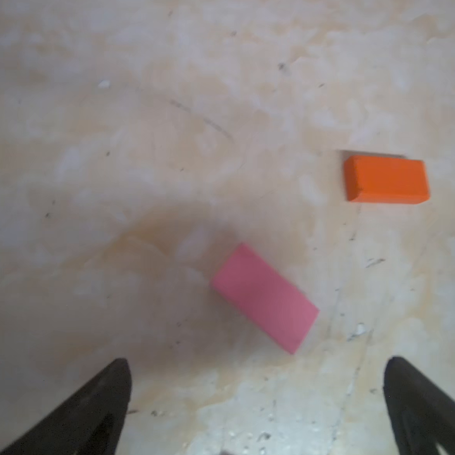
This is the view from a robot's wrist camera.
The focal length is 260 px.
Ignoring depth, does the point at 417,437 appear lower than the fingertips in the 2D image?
yes
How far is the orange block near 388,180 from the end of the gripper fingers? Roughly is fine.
~15 centimetres
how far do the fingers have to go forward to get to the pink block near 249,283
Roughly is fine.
~6 centimetres
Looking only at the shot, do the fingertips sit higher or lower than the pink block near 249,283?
lower
